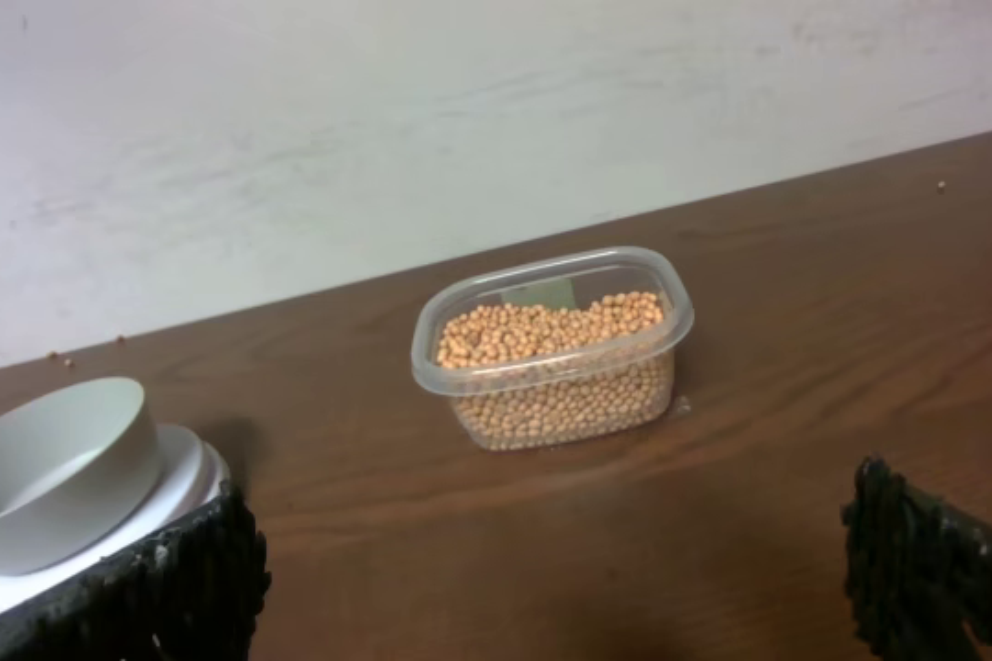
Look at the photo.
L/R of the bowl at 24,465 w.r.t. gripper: Left
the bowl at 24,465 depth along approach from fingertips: 21.1 cm
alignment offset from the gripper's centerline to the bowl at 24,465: Left: 30.8 cm / down: 14.9 cm
